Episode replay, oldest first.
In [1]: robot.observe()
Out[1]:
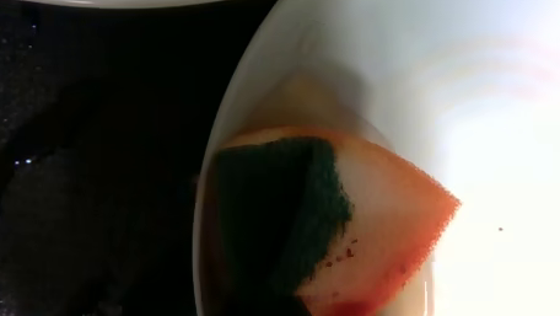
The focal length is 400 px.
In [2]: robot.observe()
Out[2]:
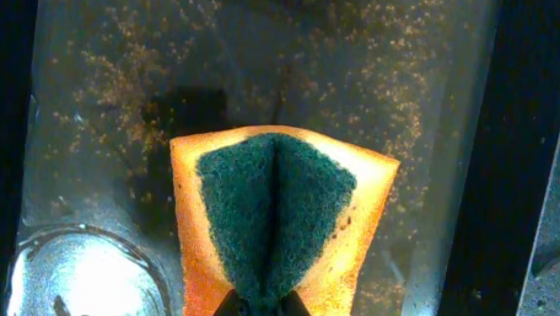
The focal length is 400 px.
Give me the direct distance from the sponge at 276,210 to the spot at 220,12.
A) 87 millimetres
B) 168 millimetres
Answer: A)
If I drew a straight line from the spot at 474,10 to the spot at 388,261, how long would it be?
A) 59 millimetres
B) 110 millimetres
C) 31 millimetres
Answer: B)
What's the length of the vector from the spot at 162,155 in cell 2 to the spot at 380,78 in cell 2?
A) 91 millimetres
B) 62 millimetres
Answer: A)
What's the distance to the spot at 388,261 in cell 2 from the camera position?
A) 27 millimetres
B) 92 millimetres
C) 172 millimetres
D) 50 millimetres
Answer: C)
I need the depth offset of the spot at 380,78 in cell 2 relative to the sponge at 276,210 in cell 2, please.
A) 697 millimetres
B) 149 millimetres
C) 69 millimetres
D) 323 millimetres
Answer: C)
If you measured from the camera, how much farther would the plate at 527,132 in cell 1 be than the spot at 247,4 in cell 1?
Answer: 21 millimetres.
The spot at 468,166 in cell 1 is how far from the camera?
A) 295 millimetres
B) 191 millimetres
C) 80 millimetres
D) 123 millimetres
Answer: D)
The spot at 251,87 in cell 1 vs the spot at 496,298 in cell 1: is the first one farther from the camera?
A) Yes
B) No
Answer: B)
